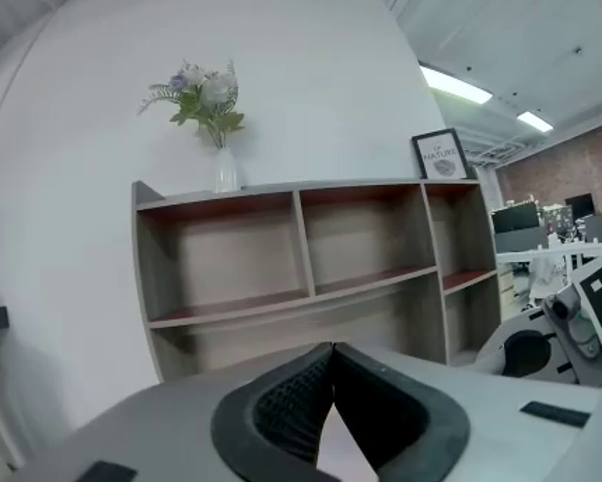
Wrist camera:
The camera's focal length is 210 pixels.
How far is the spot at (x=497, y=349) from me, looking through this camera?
14.4 cm
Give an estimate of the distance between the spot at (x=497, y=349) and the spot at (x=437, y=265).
33.7 cm
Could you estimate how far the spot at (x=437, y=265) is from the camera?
44.7 cm
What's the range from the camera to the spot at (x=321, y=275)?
53.8 cm
